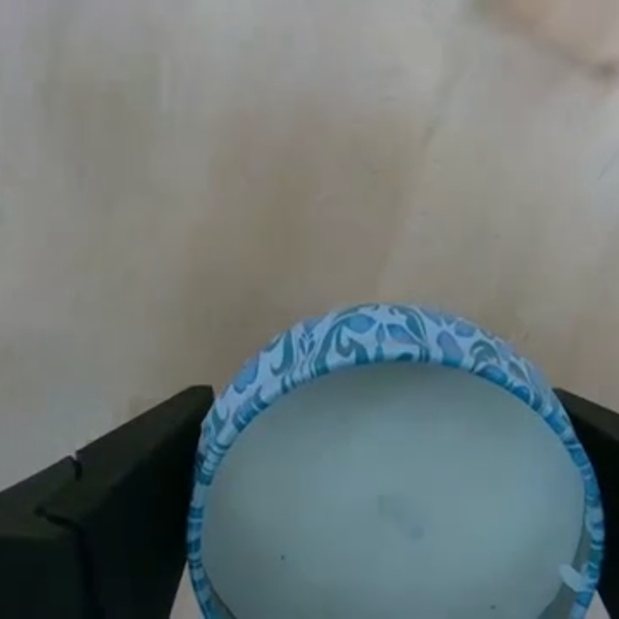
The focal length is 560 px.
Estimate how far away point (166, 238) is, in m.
0.115
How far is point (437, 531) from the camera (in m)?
0.077
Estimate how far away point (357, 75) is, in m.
0.110
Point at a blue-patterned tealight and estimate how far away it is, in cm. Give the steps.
Location: (397, 500)
Edge pixels: (197, 461), (588, 461)
Apparent span = 588 - 197 = 391 px
Real span ≈ 5.5 cm
Distance from the camera = focal length × real span / apparent span = 560 × 5.5 / 391 = 7.9 cm
